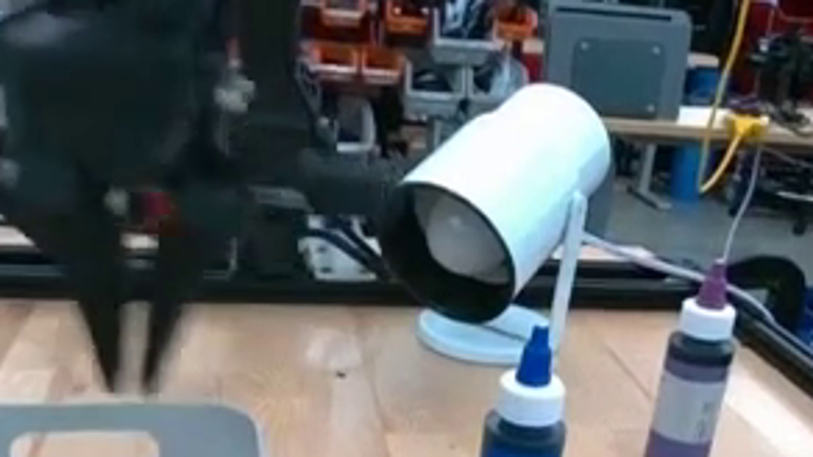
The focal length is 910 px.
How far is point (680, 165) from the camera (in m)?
3.433
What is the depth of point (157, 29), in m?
0.257
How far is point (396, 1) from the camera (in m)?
1.978
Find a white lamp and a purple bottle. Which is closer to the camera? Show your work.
White lamp: pixel (483, 207), depth ≈ 51.4 cm
Purple bottle: pixel (700, 346), depth ≈ 44.9 cm
Depths: 44.9 < 51.4
Closer to the camera: purple bottle
